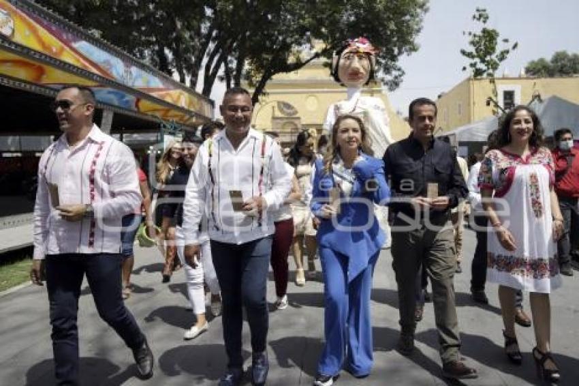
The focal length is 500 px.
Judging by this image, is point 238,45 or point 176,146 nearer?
point 176,146

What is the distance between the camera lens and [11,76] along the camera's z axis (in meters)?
8.21

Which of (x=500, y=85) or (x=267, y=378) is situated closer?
(x=267, y=378)

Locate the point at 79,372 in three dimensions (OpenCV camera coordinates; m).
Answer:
(-1.48, 1.26, 3.52)

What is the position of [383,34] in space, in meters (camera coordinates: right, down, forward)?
(3.64, -6.16, 19.42)

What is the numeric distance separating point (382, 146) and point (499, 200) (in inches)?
46.9

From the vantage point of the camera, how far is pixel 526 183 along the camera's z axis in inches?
137

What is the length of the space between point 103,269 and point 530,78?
127ft

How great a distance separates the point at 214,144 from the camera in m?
3.34

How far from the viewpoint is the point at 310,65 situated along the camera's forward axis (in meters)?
42.4

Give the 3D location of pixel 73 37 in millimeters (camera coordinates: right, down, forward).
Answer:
(-4181, -2996, 9648)

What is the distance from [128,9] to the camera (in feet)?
55.5

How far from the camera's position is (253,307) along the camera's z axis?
10.7ft

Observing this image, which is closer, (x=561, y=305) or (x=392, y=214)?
(x=392, y=214)

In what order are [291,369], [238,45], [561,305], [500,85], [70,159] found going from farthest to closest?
[500,85]
[238,45]
[561,305]
[291,369]
[70,159]

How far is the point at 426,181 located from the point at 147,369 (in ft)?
7.89

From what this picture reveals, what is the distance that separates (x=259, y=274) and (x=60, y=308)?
1231mm

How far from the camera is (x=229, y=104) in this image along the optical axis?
325 centimetres

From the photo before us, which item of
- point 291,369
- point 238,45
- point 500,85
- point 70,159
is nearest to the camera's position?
point 70,159

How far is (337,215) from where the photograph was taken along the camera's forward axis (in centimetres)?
342

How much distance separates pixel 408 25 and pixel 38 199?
1855cm

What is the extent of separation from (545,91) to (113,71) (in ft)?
109

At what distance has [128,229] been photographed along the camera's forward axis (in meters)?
5.05
